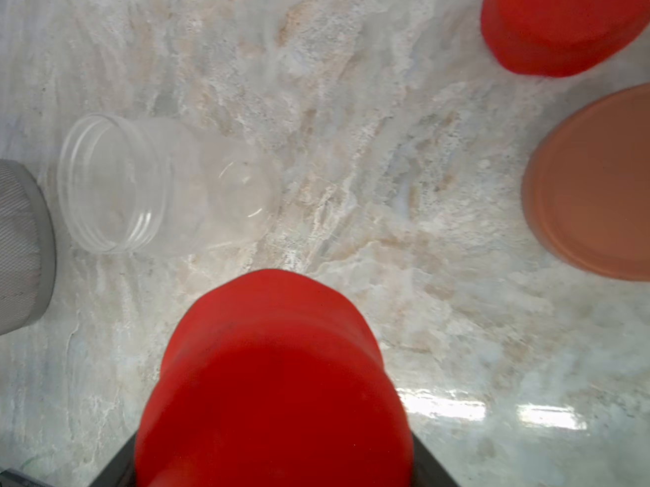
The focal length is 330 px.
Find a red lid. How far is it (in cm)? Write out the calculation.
Pixel: (272, 406)
Edges: (145, 408), (403, 408)
Size in pixels = 403 - 145 = 258 px
Physical size ≈ 5.9 cm
Depth = focal length · physical size / size in pixels = 330 · 5.9 / 258 = 7.5 cm
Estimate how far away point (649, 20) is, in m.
0.148
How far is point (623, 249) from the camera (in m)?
0.152
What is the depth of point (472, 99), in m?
0.190
